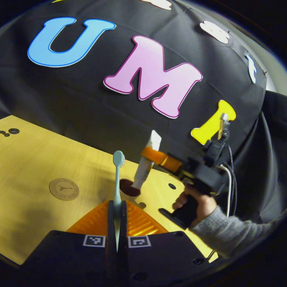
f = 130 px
1. How much further from the camera does point [196, 96] appear to be than the round coaster at [63, 188]?
A) 125 mm
B) 234 mm
C) 821 mm
D) 438 mm
B)
2. Is the toothbrush at [118, 159] more in the foreground than point [96, 83]?
A) Yes
B) No
A)
3. From the camera, how far is point [180, 75]?
A) 456 mm
B) 290 mm
A)
4. What distance is point [47, 90] from the camera at?
A) 365 mm
B) 563 mm
C) 867 mm
D) 1337 mm
A)
